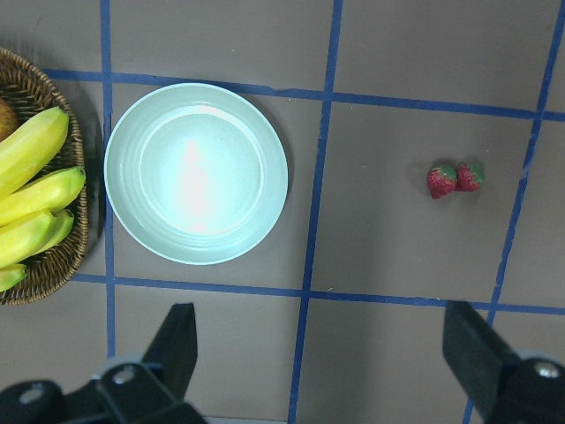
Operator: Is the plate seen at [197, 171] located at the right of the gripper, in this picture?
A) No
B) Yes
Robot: A
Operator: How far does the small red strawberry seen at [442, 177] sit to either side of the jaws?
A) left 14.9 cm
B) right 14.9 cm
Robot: B
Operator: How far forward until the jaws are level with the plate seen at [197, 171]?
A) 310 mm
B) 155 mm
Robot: A
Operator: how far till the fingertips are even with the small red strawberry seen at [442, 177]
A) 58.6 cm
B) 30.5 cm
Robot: B
